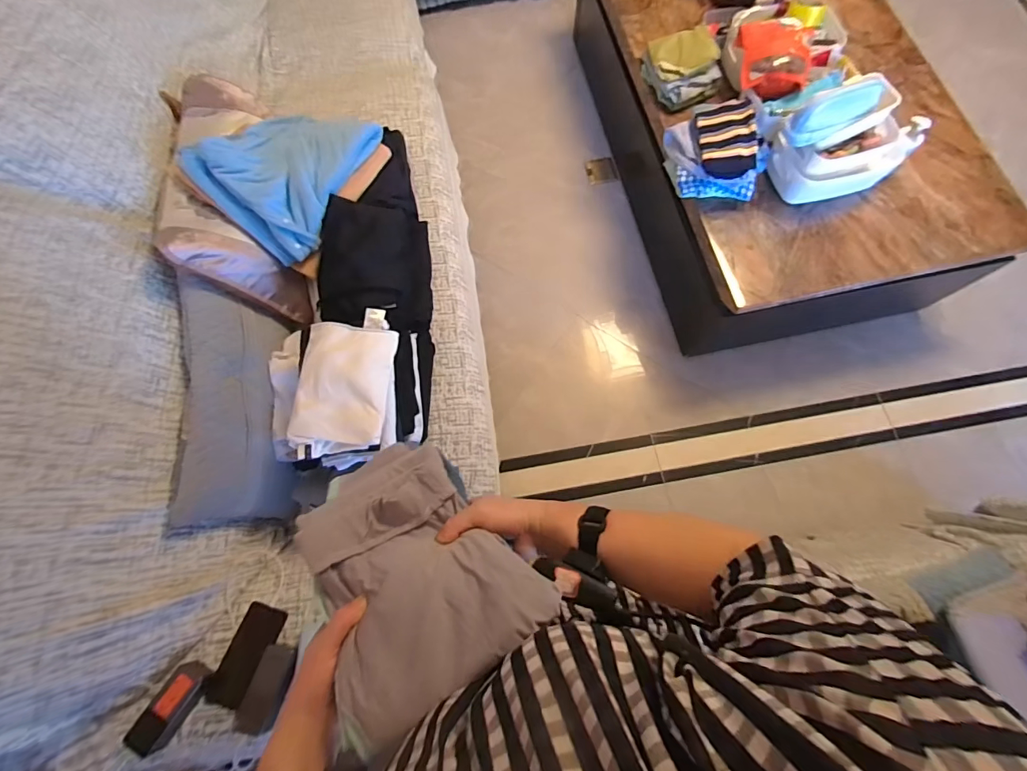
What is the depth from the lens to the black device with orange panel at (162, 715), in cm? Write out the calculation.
Edges: (203, 663), (134, 753)
Actual size across the line of sight ≈ 19.4 cm
Size in pixels = √((203 − 134)² + (753 − 663)²) = 113 px
Focal length ≈ 440 px
Distance = focal length × actual size / size in pixels = 440 × 19.4 / 113 = 75.5 cm
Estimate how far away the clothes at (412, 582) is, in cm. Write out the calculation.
Edges: (338, 751), (550, 581)
Actual size across the line of sight ≈ 27.9 cm
Size in pixels = √((550 − 338)² + (751 − 581)²) = 272 px
Distance = focal length × actual size / size in pixels = 440 × 27.9 / 272 = 45.1 cm
